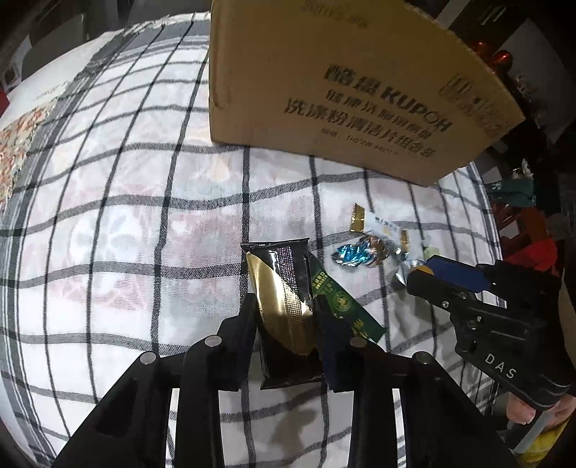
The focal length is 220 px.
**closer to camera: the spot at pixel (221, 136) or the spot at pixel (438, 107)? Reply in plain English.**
Out of the spot at pixel (221, 136) and the spot at pixel (438, 107), closest to the camera is the spot at pixel (438, 107).

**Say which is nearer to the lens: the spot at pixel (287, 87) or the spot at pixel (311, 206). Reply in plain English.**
In the comparison between the spot at pixel (287, 87) and the spot at pixel (311, 206), the closer to the camera is the spot at pixel (287, 87).

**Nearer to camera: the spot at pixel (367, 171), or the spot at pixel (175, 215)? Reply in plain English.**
The spot at pixel (367, 171) and the spot at pixel (175, 215) differ in depth, and the closer of them is the spot at pixel (175, 215).

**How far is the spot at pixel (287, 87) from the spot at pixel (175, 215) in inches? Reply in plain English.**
Taking depth into account, the spot at pixel (287, 87) and the spot at pixel (175, 215) are 4.5 inches apart.

